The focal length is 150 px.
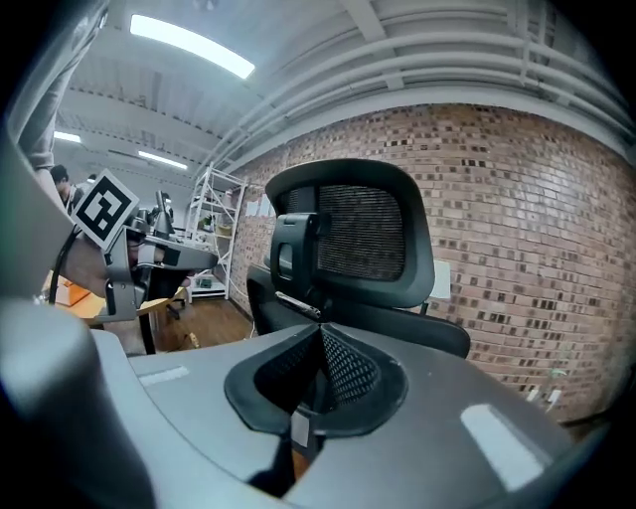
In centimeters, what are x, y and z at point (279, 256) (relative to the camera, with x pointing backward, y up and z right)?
(-20.0, -0.8, -5.4)

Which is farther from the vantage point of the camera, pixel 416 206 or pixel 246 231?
pixel 246 231

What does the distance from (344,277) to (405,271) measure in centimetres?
7.9

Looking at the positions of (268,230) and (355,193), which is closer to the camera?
(355,193)

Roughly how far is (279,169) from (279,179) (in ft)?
5.596

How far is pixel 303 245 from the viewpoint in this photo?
17.4cm

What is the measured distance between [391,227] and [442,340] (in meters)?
0.151

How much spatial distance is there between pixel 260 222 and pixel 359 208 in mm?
1747

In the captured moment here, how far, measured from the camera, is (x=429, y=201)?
75.5 cm

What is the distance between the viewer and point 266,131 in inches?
72.00

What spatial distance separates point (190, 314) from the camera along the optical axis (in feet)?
4.533

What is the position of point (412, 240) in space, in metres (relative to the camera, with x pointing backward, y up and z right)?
(-0.170, 0.014, 0.118)

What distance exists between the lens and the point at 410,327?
0.149 meters

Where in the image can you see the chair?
(353, 245)

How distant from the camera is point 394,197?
0.553 ft

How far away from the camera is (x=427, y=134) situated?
2.445 feet

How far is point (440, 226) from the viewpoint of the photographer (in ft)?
2.347

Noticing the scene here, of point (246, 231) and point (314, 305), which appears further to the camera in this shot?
point (246, 231)
